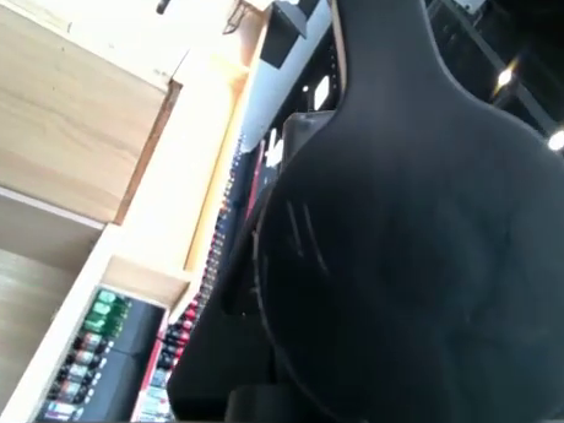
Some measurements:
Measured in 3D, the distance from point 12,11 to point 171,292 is 0.542 m.
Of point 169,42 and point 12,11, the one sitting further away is point 169,42.
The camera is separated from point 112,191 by 0.690 m.
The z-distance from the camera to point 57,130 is 0.622 m.
